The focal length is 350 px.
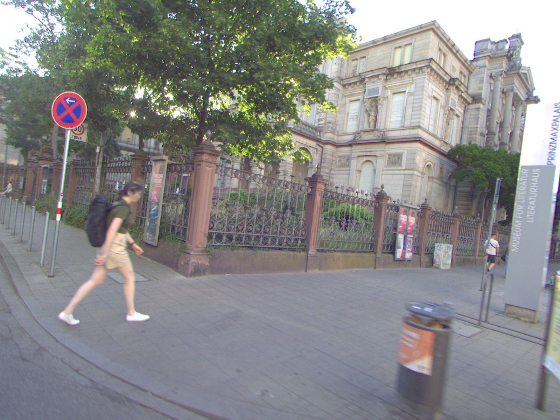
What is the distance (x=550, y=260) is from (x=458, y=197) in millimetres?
26283

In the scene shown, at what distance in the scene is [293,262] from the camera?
8.63m

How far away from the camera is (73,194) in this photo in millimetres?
14158

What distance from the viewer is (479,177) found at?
25043 millimetres

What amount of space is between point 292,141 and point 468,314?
5645mm

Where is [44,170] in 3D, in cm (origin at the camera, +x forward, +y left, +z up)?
(1872, 1269, 201)

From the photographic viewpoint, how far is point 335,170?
102 feet

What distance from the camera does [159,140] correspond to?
10818 millimetres

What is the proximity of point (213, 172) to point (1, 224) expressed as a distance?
961cm

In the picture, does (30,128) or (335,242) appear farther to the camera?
(30,128)

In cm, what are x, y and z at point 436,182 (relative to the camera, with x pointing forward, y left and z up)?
(2848, -1293, 217)

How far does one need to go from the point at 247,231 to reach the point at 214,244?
989mm

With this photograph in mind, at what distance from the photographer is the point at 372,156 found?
2837 centimetres

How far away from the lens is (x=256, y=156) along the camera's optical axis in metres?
9.45

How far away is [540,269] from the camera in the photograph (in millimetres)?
6775

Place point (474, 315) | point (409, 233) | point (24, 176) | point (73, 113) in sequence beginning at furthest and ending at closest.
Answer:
point (24, 176)
point (409, 233)
point (474, 315)
point (73, 113)

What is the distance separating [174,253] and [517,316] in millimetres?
7142

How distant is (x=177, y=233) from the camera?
7539mm

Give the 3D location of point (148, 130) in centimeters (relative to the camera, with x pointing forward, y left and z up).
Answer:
(862, 324, 189)

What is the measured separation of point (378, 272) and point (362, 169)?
19811mm

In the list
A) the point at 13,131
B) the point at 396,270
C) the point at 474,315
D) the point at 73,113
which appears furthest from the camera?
the point at 13,131

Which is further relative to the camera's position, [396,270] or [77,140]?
[396,270]
